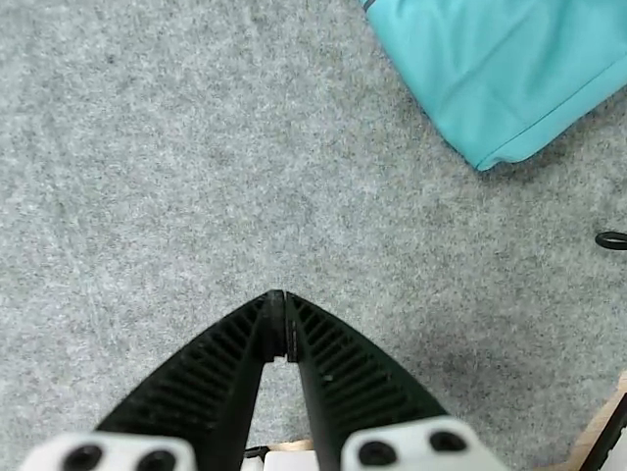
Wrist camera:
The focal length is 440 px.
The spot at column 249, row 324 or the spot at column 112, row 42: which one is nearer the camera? The spot at column 249, row 324.
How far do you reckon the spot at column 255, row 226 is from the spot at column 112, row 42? 4.4 inches.
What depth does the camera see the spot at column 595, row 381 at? 9.7 inches.
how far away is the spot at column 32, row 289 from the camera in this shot 9.5 inches.
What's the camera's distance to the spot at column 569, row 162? 8.8 inches.
